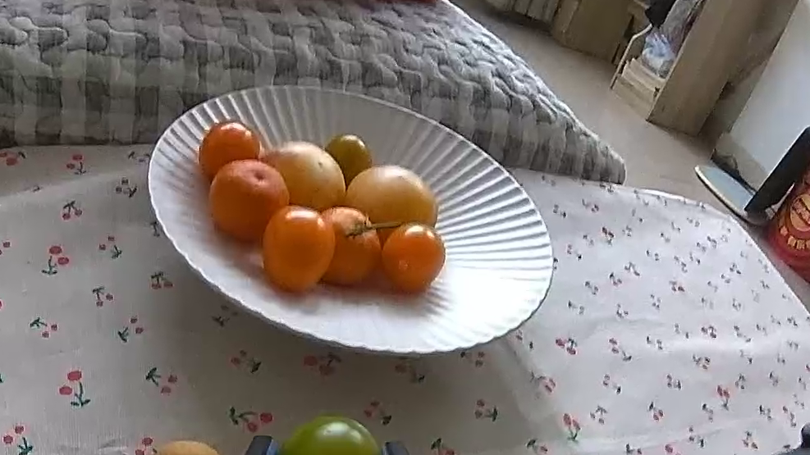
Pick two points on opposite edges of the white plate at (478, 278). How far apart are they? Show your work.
True size: about 20.5 cm
Edges: (154, 147), (546, 295)
Size in pixels = sqrt((546 - 154)^2 + (295 - 147)^2) = 419 px
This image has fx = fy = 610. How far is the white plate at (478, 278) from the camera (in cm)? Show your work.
Distance from the camera = focal length * true size / size in pixels = 610 * 20.5 / 419 = 29.8 cm
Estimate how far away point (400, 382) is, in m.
0.281
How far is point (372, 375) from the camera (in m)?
0.280
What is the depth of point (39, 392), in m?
0.230
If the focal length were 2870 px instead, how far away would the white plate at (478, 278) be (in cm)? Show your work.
Distance from the camera = focal length * true size / size in pixels = 2870 * 20.5 / 419 = 140.4 cm
